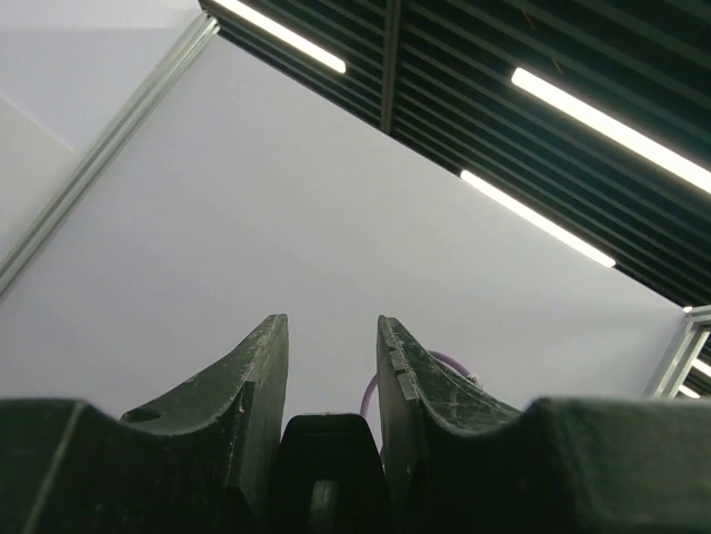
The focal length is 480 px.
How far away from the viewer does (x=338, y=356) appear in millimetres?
790

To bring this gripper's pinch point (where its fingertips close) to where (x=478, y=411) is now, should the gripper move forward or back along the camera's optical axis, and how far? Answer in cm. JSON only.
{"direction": "back", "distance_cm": 7.2}

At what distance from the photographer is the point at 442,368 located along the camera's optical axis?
0.101 metres

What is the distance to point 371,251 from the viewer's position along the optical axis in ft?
2.717

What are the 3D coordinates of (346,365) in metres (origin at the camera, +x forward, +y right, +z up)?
(0.787, -0.016, -0.161)

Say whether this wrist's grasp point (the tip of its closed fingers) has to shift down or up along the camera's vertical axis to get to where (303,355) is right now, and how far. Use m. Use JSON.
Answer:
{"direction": "down", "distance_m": 0.128}

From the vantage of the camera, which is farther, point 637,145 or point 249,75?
point 637,145

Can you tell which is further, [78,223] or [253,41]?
[253,41]

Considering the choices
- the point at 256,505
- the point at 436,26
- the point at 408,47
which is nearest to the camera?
the point at 256,505

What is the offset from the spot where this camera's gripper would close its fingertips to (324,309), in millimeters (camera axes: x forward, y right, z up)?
(659, -43, -53)

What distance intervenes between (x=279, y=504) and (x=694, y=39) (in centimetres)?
149.1

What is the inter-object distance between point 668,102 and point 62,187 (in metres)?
1.519

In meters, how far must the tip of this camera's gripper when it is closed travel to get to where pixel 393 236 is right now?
0.692

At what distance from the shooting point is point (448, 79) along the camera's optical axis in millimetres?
1695

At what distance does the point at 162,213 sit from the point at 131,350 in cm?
24.7

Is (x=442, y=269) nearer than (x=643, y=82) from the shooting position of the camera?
Yes

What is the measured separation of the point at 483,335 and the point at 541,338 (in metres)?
0.093

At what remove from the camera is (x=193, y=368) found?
790 mm

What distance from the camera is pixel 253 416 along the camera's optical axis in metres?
0.092

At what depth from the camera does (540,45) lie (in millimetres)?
1353

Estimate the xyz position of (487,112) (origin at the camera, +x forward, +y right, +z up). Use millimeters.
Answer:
(1749, 474, 556)

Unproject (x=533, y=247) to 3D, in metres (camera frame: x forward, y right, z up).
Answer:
(0.826, 0.302, 0.033)

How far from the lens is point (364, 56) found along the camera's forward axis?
1.744m

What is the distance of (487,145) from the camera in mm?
1907

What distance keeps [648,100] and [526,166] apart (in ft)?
1.986

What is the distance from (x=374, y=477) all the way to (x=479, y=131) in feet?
6.210

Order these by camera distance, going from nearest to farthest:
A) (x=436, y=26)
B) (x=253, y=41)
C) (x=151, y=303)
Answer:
(x=151, y=303) → (x=436, y=26) → (x=253, y=41)
